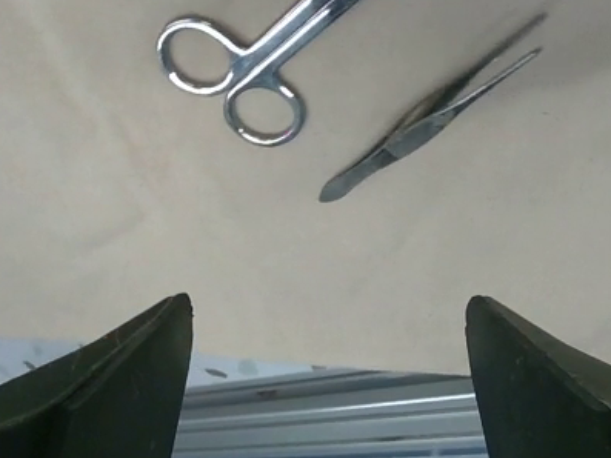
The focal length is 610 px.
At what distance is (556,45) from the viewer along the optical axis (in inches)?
6.30

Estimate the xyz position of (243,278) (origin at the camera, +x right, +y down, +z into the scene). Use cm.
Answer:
(-2.8, 2.3, 27.9)

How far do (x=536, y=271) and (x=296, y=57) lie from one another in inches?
4.78

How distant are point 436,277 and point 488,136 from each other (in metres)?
0.076

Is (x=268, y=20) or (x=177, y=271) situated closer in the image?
(x=268, y=20)

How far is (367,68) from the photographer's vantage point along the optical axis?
18.0cm

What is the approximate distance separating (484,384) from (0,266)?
0.275 metres

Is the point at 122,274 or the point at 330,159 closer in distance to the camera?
the point at 330,159

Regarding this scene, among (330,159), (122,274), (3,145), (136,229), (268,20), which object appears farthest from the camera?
(122,274)

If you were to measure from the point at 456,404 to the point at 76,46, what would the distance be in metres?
0.250

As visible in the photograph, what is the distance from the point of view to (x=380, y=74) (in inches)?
7.11

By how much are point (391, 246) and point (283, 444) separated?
23.9 centimetres

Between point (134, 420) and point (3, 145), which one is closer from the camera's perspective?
point (134, 420)

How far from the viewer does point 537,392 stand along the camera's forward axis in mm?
98

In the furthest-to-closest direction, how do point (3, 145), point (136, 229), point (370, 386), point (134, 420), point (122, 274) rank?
point (370, 386) > point (122, 274) > point (136, 229) > point (3, 145) > point (134, 420)

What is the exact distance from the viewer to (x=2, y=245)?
0.305 m

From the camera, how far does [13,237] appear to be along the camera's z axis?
0.298m

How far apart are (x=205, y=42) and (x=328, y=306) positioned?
137 millimetres

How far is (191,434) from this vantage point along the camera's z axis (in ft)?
1.469

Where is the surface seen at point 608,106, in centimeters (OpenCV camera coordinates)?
(8.7, -3.5, 16.9)

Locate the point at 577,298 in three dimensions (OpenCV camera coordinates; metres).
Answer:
(0.108, 0.028, 0.233)

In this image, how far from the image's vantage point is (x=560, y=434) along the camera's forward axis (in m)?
0.088

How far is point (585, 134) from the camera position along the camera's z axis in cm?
17.8
